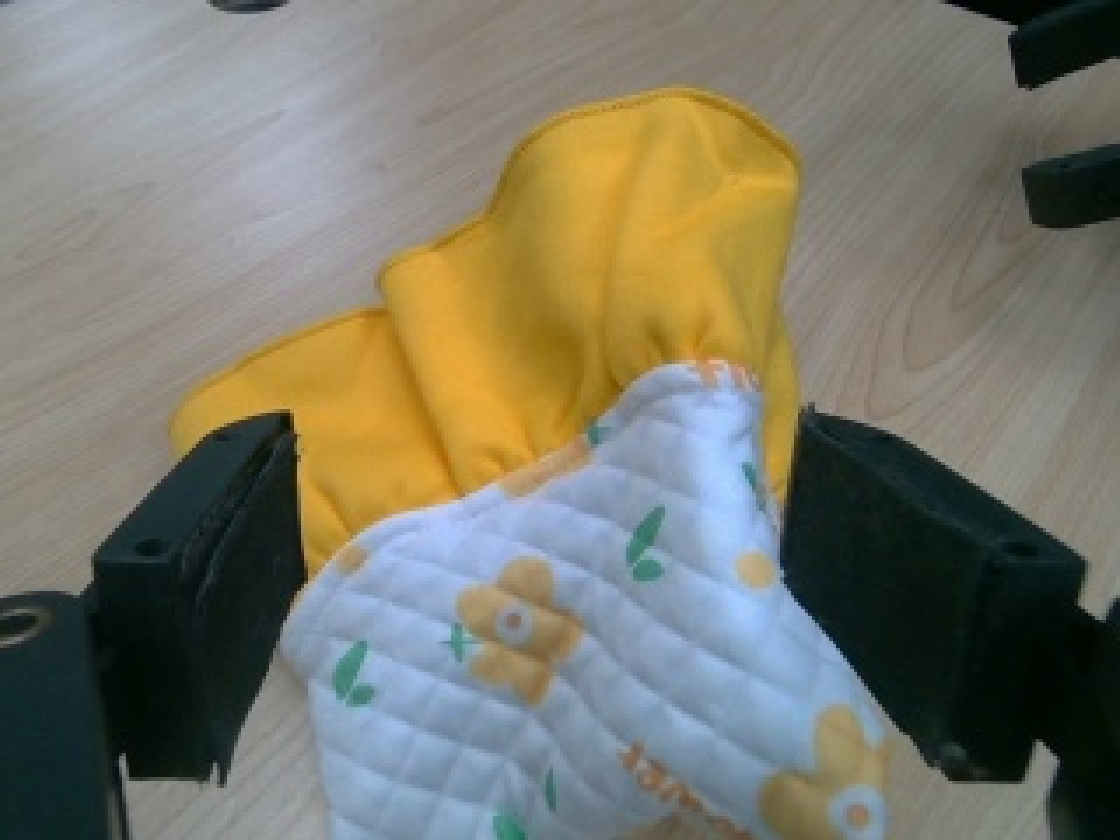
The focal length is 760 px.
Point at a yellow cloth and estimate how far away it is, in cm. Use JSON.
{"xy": [607, 278], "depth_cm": 16.6}
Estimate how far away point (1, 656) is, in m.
0.062
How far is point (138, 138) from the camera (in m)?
0.331
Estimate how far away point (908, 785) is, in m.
0.179
